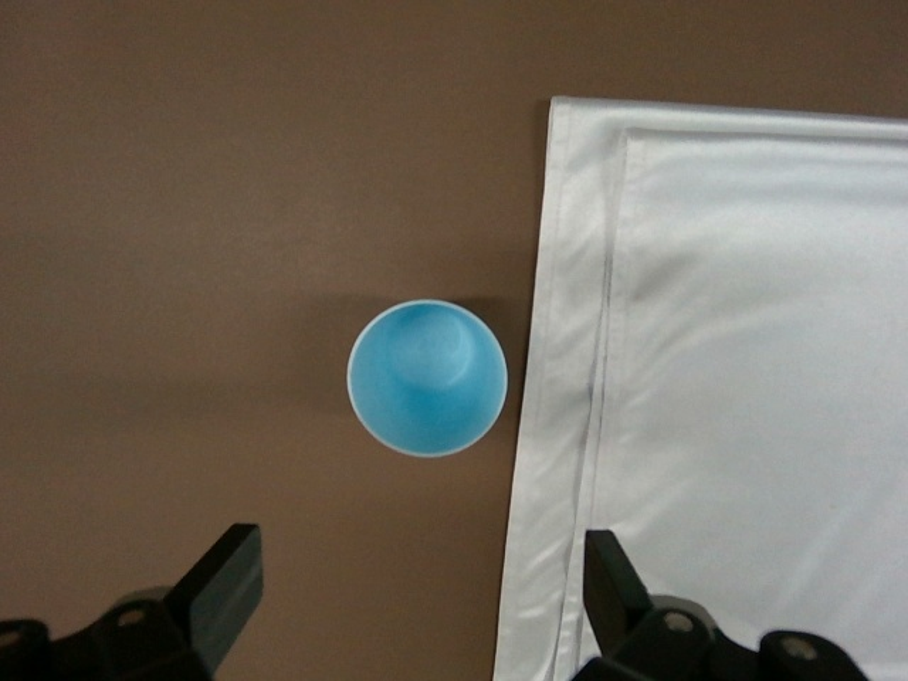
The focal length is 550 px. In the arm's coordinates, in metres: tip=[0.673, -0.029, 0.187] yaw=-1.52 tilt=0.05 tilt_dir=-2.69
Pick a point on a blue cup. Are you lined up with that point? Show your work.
Blue cup: at (427, 376)
Going straight down, the gripper lands at: (433, 435)
Gap right in the picture ~ -0.005 m
Gap up in the picture ~ 0.018 m
Picture right, in the arm's axes = (cos(yaw), sin(yaw)) = (cos(-1.52), sin(-1.52)) = (0.051, -0.999)
Picture up, in the arm's axes = (-sin(yaw), cos(yaw)) = (0.999, 0.051)
Move = gap right * picture right + gap up * picture up = -0.005 * (0.051, -0.999) + 0.018 * (0.999, 0.051) = (0.018, 0.006) m
New position = tip + move = (0.673, -0.029) + (0.018, 0.006) = (0.691, -0.023) m
Length of the move = sqrt(0.018**2 + 0.006**2) = 0.019 m
Lined up (within 0.02 m)? 0.019 < 0.02, so yes
